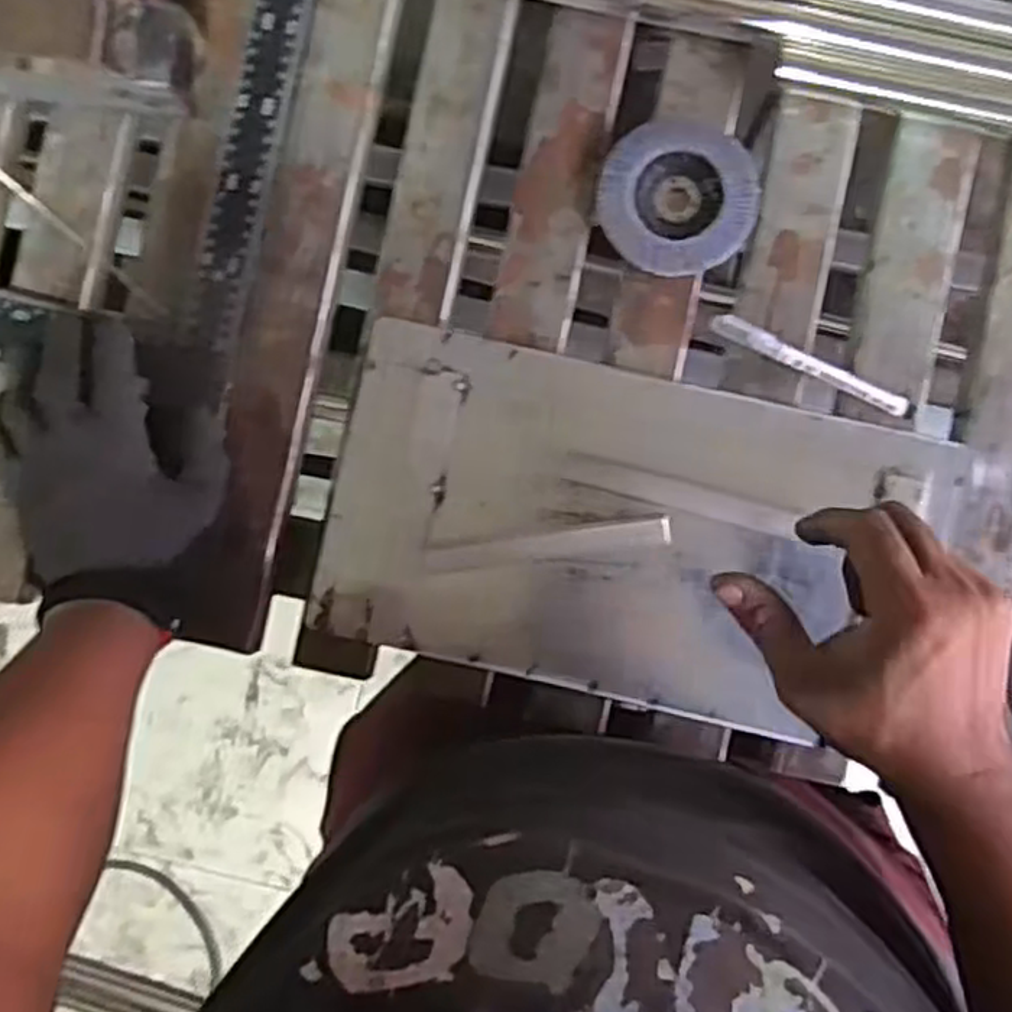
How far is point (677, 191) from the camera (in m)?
0.567
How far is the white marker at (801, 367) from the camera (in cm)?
57.5
